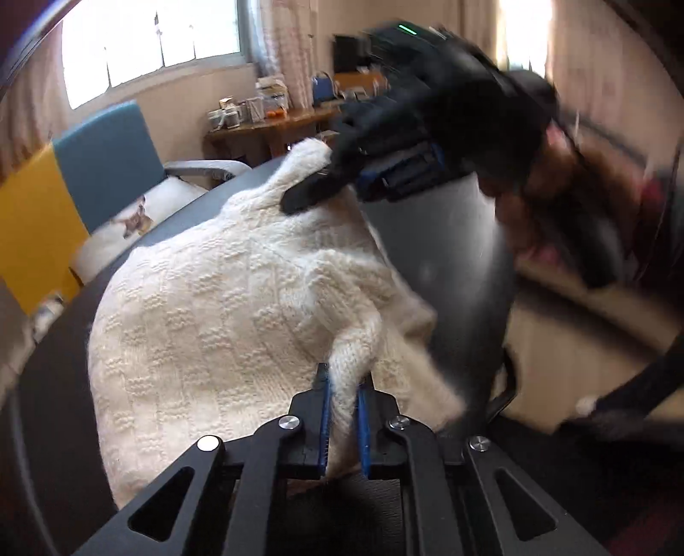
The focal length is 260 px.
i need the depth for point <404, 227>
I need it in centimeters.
~33.4 cm.
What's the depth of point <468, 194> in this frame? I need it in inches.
~15.8 in.
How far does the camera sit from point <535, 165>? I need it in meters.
~0.083 m.
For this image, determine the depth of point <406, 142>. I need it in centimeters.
~9.2 cm.
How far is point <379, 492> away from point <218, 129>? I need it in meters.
~1.445 m.
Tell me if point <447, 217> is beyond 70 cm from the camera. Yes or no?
No.
